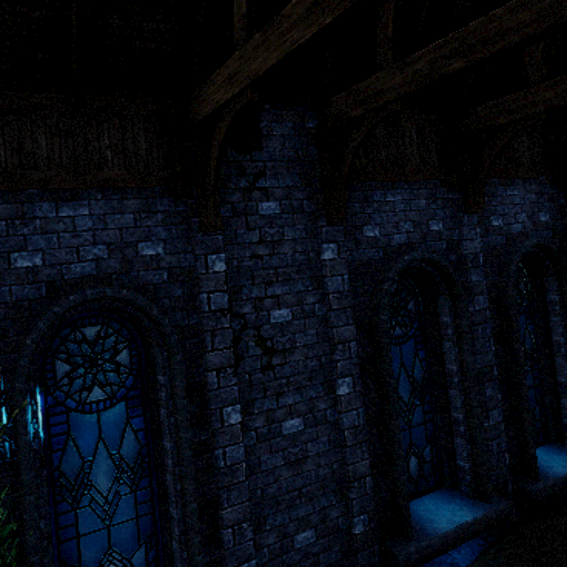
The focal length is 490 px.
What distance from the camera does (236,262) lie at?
21.5ft

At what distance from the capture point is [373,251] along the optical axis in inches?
310

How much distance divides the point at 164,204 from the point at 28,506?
3583 mm

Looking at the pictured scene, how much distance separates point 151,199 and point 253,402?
9.75 feet

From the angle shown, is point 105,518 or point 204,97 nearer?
point 204,97

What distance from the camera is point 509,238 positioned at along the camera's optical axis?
9.67m

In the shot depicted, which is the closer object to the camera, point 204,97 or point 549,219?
point 204,97

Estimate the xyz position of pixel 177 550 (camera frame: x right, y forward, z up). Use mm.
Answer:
(-1292, 6049, -3146)

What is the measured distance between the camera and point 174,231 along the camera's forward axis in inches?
239

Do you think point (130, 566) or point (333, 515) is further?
point (333, 515)

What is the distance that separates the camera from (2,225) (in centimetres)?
497

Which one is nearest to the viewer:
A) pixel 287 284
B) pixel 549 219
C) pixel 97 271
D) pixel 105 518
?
pixel 97 271

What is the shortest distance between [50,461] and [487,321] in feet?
23.8

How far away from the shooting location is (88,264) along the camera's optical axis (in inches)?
216

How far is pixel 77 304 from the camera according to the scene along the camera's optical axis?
204 inches

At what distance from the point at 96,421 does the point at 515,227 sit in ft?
26.5

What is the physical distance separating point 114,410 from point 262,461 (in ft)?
6.76

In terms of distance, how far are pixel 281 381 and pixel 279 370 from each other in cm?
15

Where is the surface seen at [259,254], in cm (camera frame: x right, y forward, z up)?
(-36, 674, 41)

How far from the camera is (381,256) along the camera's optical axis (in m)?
7.95

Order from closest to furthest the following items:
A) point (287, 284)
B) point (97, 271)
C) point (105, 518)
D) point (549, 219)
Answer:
point (97, 271)
point (105, 518)
point (287, 284)
point (549, 219)

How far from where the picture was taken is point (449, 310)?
28.4 ft

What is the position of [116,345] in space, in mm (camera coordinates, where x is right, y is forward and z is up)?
(-2116, 6055, -772)
